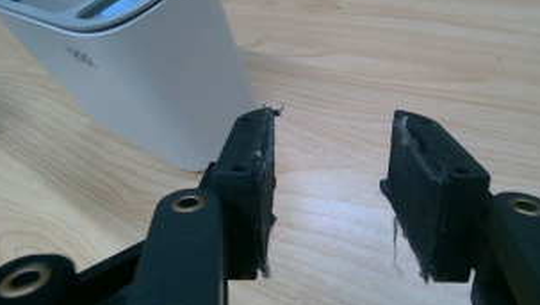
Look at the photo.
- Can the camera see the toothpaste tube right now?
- no
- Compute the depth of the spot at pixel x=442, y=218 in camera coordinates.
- around 7.4 centimeters
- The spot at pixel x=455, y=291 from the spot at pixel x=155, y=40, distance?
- around 17.8 centimeters
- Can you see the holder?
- yes
